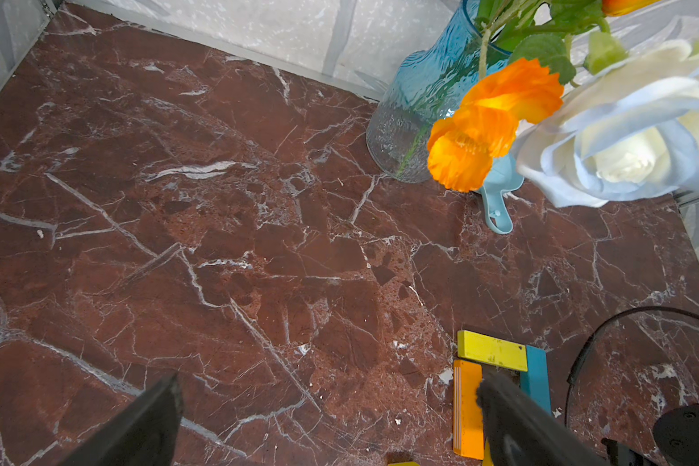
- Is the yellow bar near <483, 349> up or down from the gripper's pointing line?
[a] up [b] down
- b
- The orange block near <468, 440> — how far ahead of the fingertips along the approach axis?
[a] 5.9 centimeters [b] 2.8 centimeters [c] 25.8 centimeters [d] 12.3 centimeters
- d
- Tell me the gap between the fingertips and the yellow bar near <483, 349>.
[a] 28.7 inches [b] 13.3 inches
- b
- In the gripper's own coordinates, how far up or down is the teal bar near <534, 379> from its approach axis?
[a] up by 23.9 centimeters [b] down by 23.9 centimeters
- b
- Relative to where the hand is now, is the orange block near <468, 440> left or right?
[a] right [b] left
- a
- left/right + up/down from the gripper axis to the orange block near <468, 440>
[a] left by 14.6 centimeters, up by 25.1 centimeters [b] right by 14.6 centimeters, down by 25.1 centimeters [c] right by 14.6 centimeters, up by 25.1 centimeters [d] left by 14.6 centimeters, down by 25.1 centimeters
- b
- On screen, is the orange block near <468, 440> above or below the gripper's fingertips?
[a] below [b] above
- a
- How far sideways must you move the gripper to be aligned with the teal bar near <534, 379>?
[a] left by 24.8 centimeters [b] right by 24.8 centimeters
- b
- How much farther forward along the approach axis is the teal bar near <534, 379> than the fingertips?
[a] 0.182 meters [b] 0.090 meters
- a
